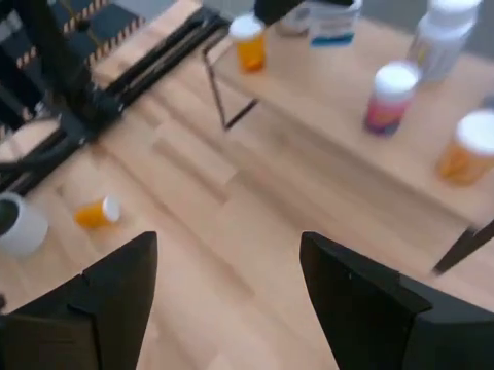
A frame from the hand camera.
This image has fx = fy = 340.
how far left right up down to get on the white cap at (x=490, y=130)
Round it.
right 10 inches, then up 0 inches
